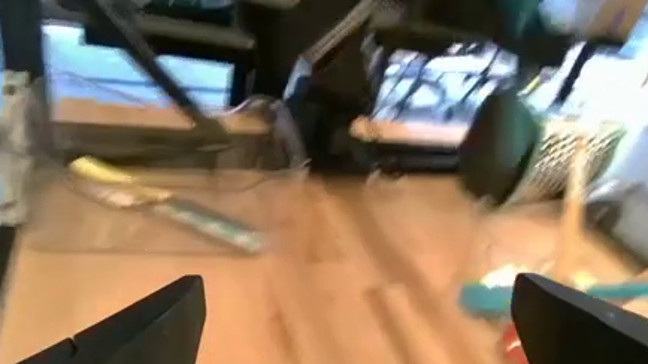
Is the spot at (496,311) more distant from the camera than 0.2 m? Yes.
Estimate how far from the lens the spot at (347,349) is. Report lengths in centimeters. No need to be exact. Around 42 cm.
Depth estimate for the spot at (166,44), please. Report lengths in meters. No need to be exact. Around 0.89 m.
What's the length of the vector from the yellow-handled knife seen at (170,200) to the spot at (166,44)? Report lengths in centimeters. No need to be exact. Around 47 cm.
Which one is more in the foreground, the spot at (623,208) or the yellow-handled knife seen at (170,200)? The yellow-handled knife seen at (170,200).
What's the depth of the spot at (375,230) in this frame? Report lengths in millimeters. Around 582 mm.
